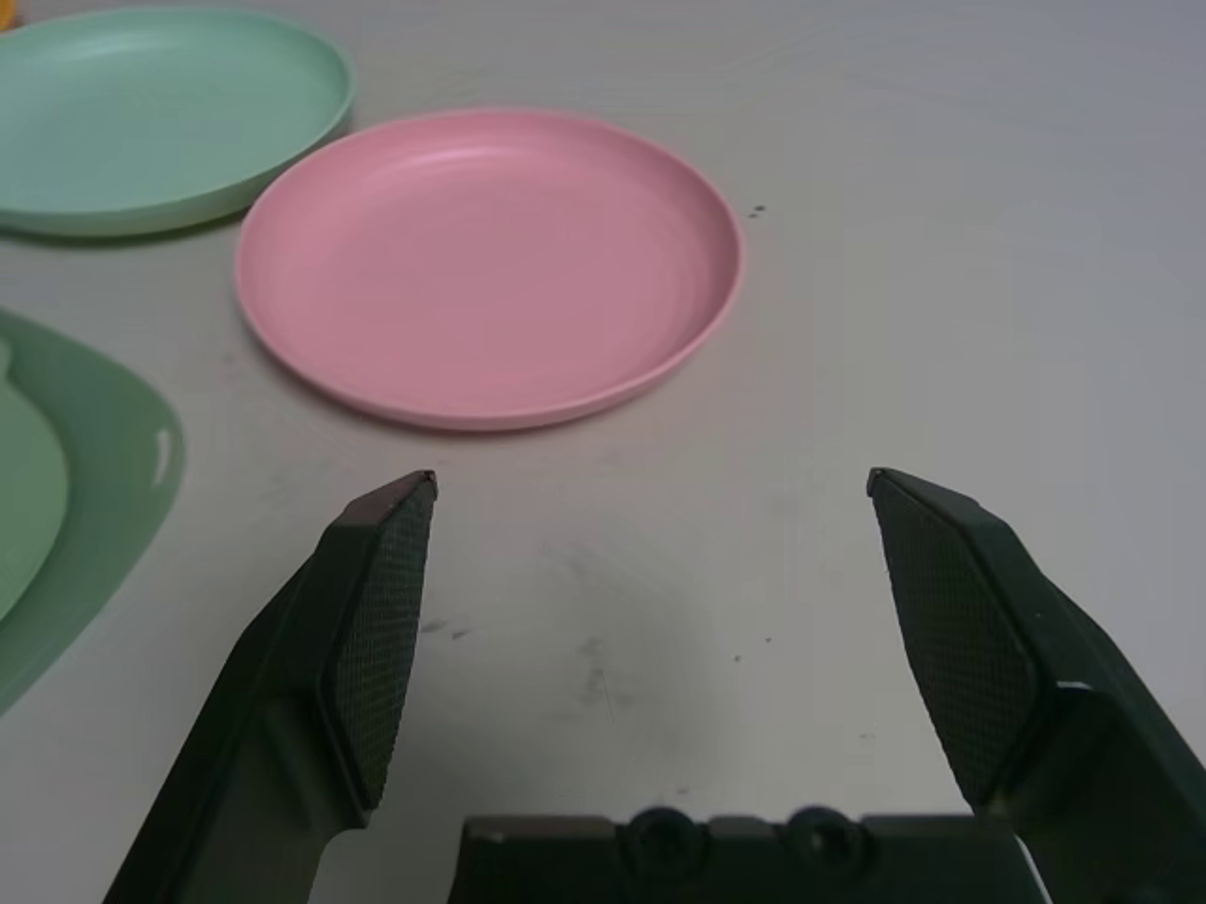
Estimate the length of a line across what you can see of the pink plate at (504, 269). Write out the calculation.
True size ≈ 18.7 cm
Endpoints: (236, 269), (741, 269)
Size in the image = 741 - 236 = 505 px
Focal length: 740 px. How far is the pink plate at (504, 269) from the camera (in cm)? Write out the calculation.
Distance = focal length × true size / size in the image = 740 × 18.7 / 505 = 27.4 cm
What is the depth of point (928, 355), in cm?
28.0
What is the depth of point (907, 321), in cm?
29.1
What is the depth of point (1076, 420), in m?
0.26
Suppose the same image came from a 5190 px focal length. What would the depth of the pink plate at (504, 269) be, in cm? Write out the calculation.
Distance = focal length × true size / size in the image = 5190 × 18.7 / 505 = 192.2 cm
